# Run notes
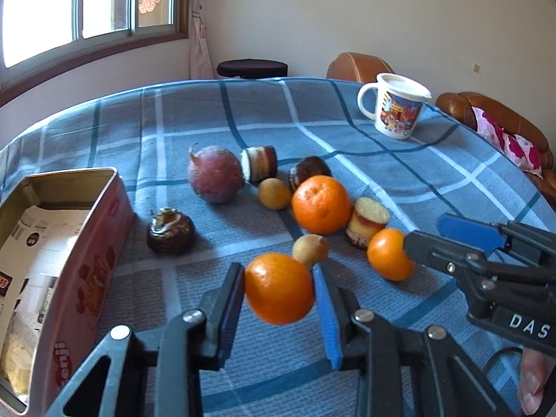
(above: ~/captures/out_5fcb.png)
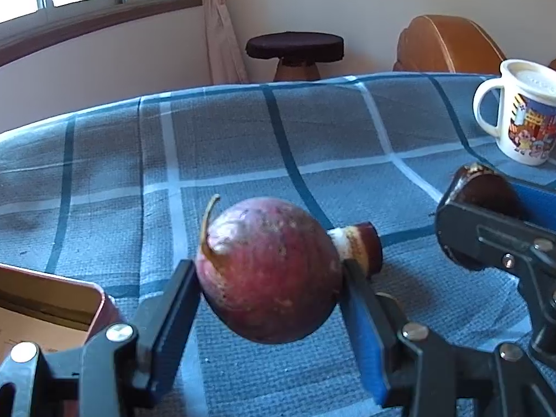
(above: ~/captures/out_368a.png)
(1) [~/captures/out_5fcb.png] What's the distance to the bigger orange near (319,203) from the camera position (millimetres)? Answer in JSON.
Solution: {"result_mm": 182}
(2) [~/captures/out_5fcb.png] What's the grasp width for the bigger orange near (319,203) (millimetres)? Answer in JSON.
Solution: {"result_mm": 46}
